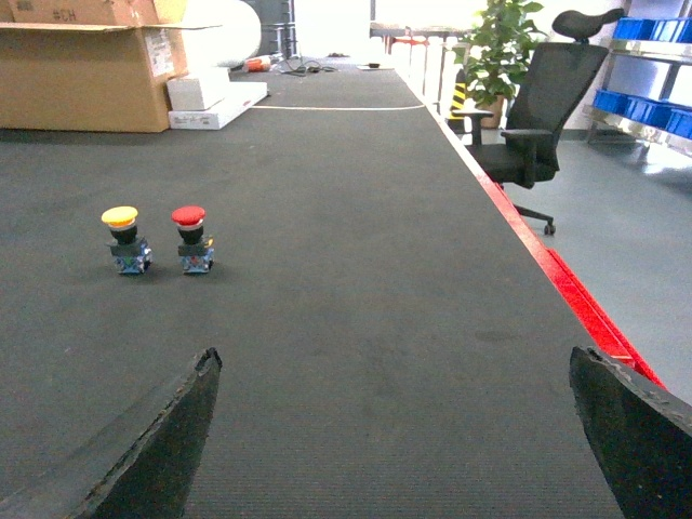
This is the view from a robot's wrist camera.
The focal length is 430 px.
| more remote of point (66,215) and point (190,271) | Point (66,215). |
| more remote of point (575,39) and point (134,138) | Point (575,39). |
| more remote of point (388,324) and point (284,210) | Point (284,210). |
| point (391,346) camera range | 431 millimeters. |
